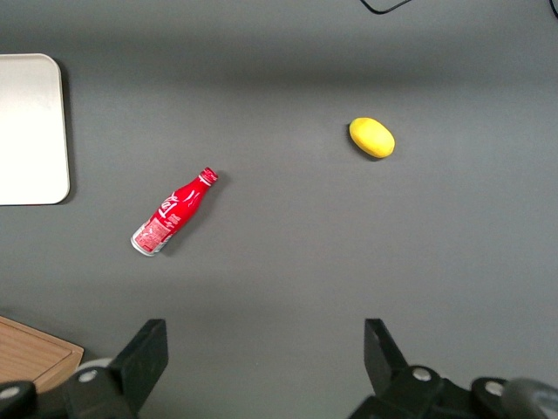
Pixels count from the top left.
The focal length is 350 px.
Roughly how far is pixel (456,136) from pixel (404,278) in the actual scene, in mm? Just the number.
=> 259
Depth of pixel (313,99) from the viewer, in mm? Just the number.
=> 578
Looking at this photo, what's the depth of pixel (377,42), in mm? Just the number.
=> 570
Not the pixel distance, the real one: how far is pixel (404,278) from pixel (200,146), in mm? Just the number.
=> 423
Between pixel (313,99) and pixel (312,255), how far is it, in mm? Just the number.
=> 266
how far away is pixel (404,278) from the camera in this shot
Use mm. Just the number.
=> 614
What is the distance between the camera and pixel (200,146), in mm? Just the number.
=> 582
